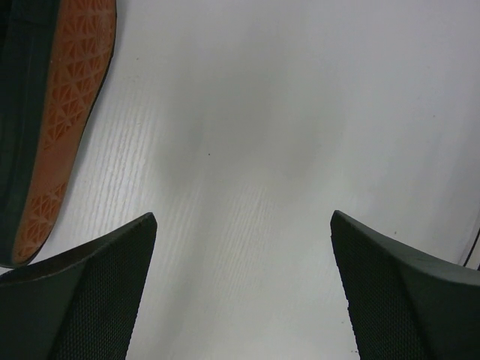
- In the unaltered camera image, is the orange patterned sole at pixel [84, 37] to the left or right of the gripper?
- left
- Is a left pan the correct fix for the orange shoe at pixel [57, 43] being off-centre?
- yes
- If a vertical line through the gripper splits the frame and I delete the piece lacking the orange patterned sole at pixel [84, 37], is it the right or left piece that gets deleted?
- right
